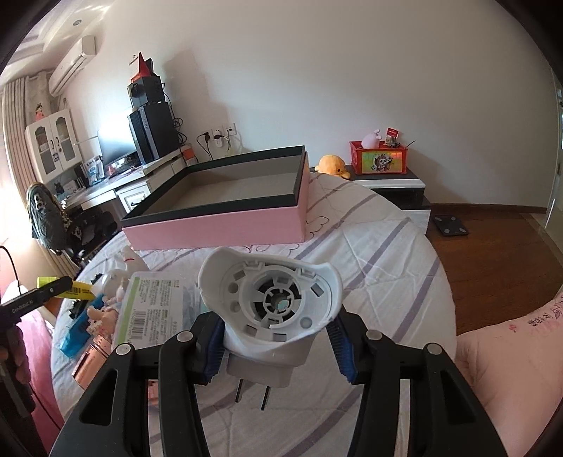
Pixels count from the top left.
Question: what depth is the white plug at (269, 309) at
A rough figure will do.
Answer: about 9 cm

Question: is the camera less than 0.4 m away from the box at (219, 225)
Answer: yes

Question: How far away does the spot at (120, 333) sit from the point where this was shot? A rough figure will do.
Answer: about 10 cm

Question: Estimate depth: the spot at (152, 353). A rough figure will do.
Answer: about 7 cm

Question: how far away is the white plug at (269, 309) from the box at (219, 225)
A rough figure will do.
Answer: about 18 cm

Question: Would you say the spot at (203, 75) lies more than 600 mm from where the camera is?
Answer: yes

